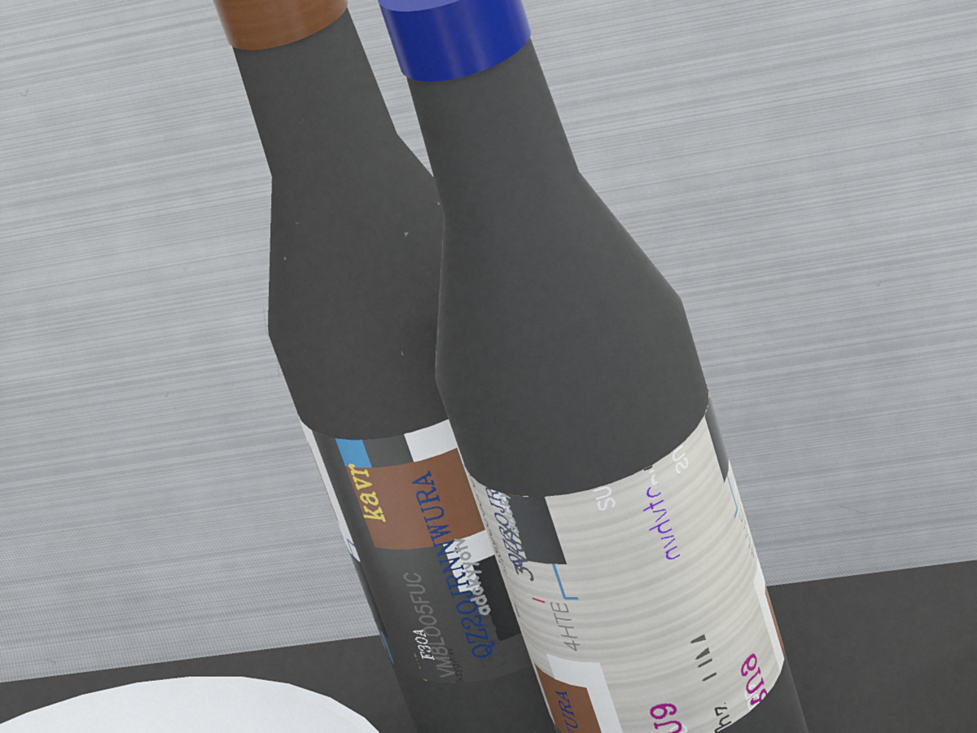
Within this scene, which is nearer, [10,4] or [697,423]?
[697,423]

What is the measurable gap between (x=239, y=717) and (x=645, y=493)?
144 millimetres

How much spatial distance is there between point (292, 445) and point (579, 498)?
55.1 centimetres

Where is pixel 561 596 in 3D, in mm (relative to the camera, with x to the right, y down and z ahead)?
(17, 53, 688)

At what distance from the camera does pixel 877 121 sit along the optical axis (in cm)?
108.6

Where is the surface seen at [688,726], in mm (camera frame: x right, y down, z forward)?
(47, 85, 702)

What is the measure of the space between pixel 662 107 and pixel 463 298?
449 mm

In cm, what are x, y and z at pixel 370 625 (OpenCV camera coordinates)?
(-5.0, 11.0, 125.5)

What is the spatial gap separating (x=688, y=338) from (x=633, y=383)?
2.4 centimetres

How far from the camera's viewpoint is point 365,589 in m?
0.758

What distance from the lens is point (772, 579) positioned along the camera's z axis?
120.4 centimetres

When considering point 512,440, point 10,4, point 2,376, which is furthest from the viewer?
point 2,376

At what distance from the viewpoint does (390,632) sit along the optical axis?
0.758 meters

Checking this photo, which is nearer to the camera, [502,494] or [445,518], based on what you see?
[502,494]

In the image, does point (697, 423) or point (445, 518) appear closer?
point (697, 423)

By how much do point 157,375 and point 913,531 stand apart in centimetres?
31.2

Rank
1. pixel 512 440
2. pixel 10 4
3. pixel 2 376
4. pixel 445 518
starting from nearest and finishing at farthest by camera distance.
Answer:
pixel 512 440
pixel 445 518
pixel 10 4
pixel 2 376

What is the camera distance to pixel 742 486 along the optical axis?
46.54 inches

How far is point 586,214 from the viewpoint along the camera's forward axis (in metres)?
0.660

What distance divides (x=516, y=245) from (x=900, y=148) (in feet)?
1.519

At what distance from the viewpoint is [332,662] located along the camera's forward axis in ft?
2.798

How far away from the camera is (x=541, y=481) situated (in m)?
0.671

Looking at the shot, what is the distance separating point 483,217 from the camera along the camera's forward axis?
65.3 centimetres
